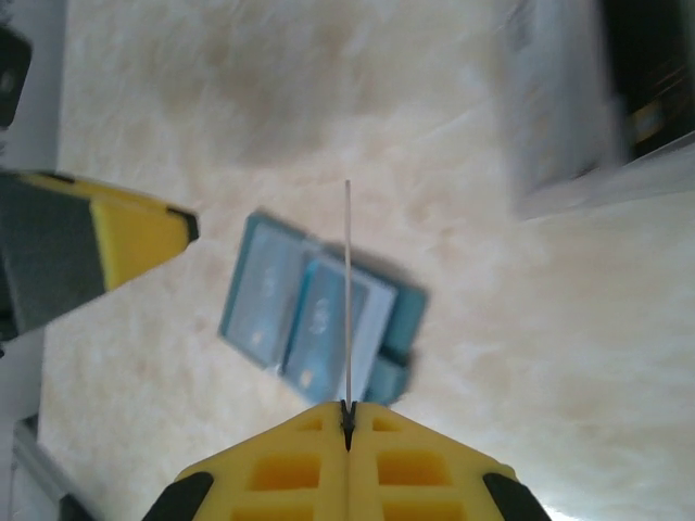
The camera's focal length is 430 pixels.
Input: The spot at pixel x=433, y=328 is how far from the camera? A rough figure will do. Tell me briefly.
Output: Approximately 240 mm.
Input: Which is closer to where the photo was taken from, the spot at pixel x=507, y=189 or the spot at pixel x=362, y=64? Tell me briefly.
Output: Pretty sure it's the spot at pixel x=507, y=189.
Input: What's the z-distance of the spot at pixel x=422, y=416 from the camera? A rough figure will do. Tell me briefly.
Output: It's about 244 mm away.
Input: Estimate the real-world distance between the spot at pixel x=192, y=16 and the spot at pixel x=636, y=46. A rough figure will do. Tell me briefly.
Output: They're about 377 mm apart.
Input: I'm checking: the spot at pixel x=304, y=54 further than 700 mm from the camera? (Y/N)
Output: N
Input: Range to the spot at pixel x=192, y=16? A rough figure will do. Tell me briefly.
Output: Depth: 388 mm.
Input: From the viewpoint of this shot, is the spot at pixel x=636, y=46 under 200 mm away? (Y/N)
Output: Y
